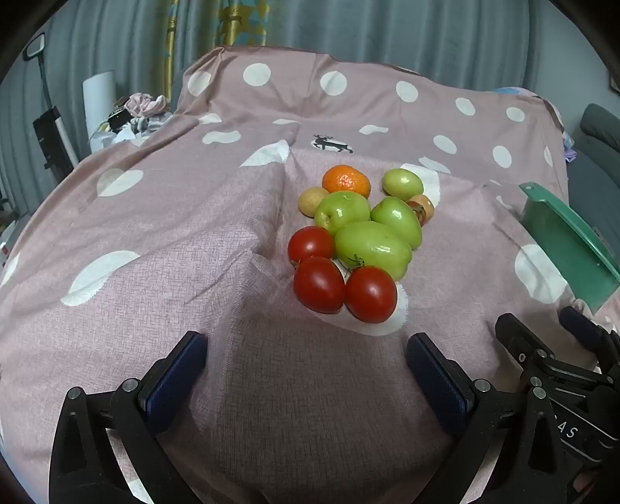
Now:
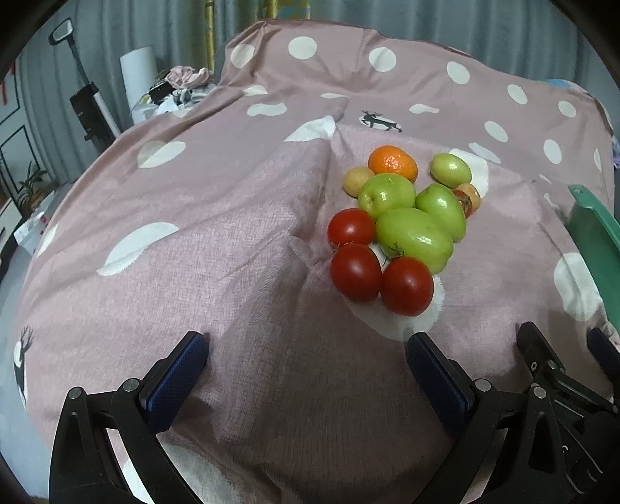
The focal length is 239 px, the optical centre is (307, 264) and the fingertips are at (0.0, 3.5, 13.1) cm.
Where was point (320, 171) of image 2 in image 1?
[276, 193]
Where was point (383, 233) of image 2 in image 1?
[342, 247]
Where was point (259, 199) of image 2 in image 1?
[219, 222]
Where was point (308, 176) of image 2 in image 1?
[266, 197]
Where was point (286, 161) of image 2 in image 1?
[242, 186]
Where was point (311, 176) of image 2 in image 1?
[269, 197]
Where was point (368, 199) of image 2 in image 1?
[325, 216]
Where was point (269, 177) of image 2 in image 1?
[227, 202]
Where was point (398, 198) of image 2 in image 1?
[353, 213]
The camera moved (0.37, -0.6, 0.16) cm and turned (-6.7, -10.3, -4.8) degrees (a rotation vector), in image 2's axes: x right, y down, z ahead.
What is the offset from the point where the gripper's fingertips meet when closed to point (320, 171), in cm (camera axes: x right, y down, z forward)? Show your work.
In image 1: (276, 193)
Lens distortion: too large to triangulate
Depth by eye ~ 16.3 cm
Right of the camera ~ 0.9 cm
Down from the camera ~ -6.7 cm
Offset = (right, down, depth) - fingertips = (0.9, -6.7, 16.3) - (0.0, 3.5, 13.1) = (0.9, -10.2, 3.2) cm
Between the fingers? no
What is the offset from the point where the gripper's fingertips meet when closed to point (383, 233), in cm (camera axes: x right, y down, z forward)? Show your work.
In image 1: (342, 247)
Lens distortion: small
Corrected for the turn = (342, 247) rotated by (6.7, 10.3, 4.8) degrees = (391, 222)
Shift in y = 222 - 233 = -11 px
Pixels from centre = 222 - 264 = -42 px
Depth = (focal length * move down - pixels from centre * move ahead) / shift = (239 * (-0.6) - (-42) * 0.16) / (-11) = (-143.4 - (-6.72)) / (-11) = -136.68 / (-11) = 12.4 cm
Right of the camera ~ 4.1 cm
Down from the camera ~ -1.7 cm
Offset = (right, down, depth) - fingertips = (4.1, -1.7, 12.4) - (0.0, 3.5, 13.1) = (4.1, -5.2, -0.7) cm
Between the fingers? no
